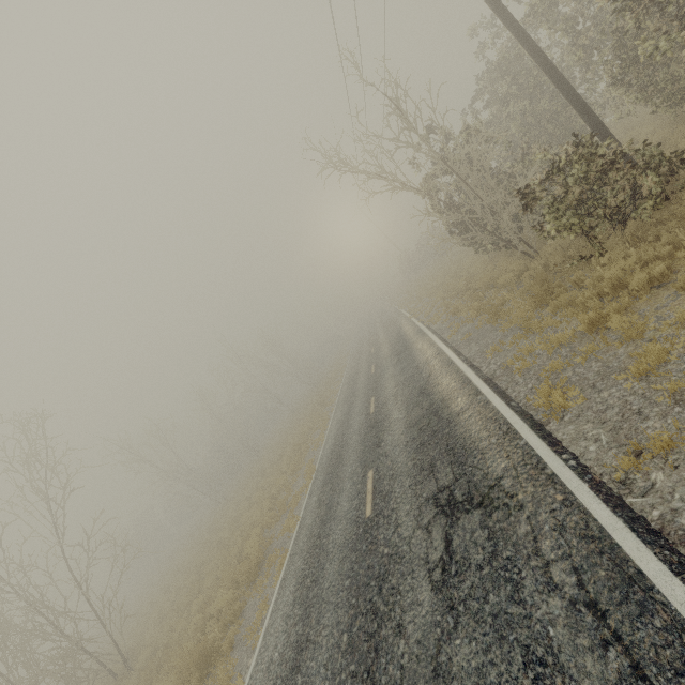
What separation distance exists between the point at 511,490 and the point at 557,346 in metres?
3.25

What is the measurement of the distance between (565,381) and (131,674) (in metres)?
19.8

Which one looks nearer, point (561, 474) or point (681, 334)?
point (561, 474)

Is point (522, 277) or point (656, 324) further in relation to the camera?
point (522, 277)

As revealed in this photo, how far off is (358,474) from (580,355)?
628 cm

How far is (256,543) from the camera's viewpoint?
477 inches

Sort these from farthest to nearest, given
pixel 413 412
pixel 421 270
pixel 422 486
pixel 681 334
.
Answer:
pixel 421 270, pixel 413 412, pixel 422 486, pixel 681 334

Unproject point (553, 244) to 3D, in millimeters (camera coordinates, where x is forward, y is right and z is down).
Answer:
(10102, 6235, -2888)

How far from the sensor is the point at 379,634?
4.72 metres

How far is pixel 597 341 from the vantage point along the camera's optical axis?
600cm

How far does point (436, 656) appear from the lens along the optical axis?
3.83 meters

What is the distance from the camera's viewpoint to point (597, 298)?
6918 millimetres

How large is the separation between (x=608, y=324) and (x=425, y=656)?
5.32 meters

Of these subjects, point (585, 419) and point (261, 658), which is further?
point (261, 658)

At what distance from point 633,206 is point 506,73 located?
438 inches

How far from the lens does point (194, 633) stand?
36.3ft

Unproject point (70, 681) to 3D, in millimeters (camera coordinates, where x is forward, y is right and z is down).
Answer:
(13773, -10954, 13623)

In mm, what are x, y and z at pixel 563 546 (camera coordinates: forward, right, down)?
(3674, 2371, 2187)

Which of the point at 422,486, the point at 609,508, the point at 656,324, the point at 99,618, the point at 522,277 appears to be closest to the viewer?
the point at 609,508

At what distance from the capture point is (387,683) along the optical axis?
406 cm

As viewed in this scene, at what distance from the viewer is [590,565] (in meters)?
3.34
